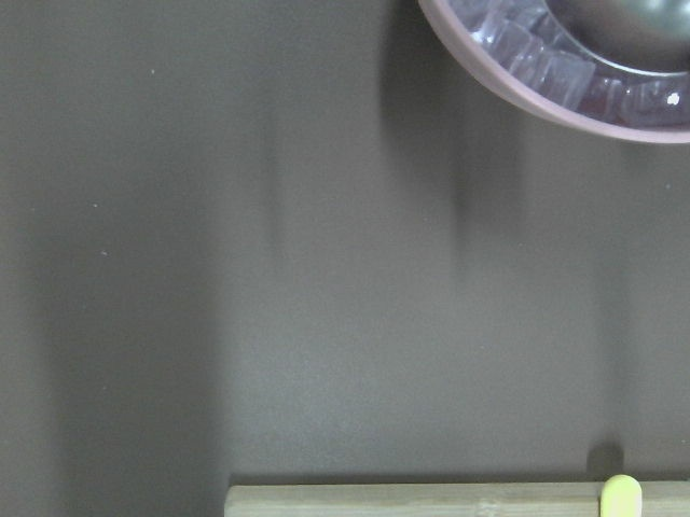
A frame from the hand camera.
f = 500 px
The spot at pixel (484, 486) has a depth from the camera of 27.7 centimetres.
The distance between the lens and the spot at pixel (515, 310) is 26.8 centimetres.
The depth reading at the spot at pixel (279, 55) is 24.9 centimetres.
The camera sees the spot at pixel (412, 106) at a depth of 25.3 centimetres.
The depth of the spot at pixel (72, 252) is 25.8 centimetres.
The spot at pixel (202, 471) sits 27.5 centimetres from the camera.
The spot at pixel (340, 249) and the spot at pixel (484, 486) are 15.5 centimetres apart.
